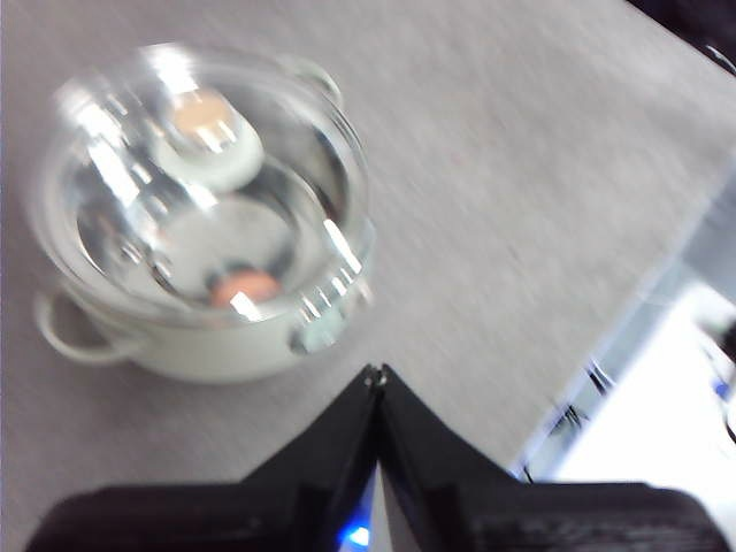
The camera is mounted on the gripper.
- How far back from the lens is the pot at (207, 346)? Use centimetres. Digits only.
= 36.4
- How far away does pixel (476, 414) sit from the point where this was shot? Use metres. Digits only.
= 0.485
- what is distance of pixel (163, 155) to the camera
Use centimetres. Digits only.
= 35.5
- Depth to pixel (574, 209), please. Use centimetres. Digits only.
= 61.8
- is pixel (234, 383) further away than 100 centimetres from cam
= no
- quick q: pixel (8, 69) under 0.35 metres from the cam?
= no
